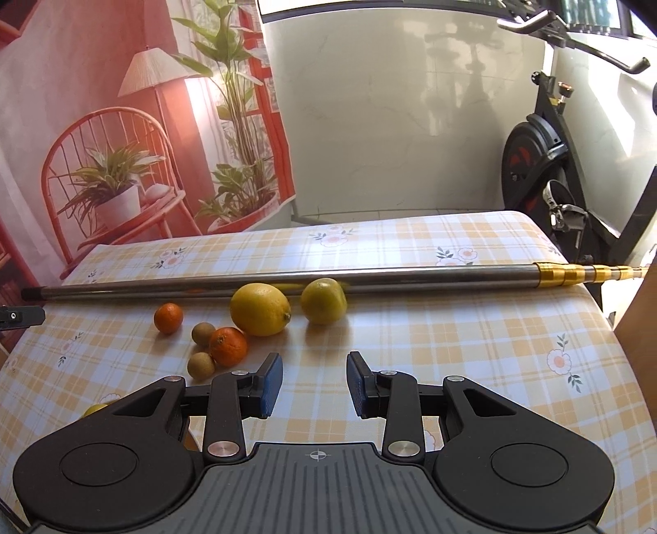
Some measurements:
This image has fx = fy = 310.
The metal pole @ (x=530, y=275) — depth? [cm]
About 28.6 cm from the camera.
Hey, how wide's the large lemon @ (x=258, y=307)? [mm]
61 mm
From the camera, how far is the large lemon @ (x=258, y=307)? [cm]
Looks like 29.0 cm.
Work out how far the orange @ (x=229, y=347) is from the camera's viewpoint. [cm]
Close to 28.1 cm.
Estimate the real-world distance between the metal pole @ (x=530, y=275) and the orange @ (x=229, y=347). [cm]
Just about 33.4 cm.
